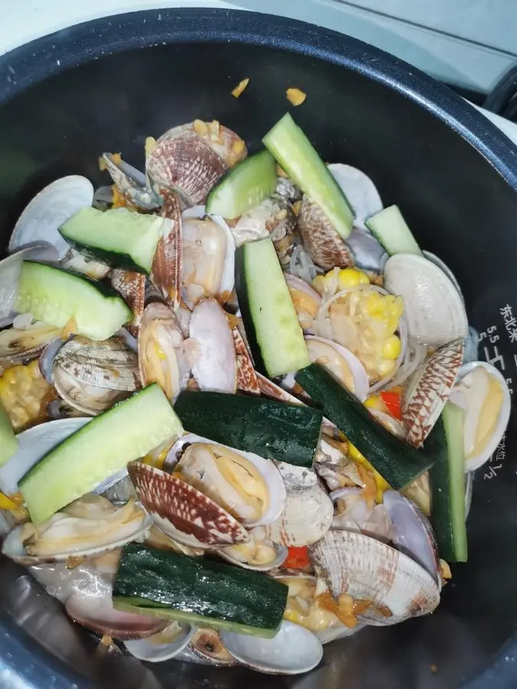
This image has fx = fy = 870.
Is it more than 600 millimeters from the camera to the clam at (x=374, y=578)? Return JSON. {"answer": false}
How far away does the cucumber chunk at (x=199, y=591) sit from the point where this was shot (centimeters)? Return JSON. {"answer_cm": 28.7}
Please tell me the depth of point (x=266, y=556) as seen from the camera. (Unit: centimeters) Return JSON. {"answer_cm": 30.3}
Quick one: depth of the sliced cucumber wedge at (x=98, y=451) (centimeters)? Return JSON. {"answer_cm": 28.6}
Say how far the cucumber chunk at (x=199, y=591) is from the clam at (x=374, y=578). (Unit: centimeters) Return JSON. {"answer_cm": 6.0}
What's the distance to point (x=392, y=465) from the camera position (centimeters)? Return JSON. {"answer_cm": 28.9}
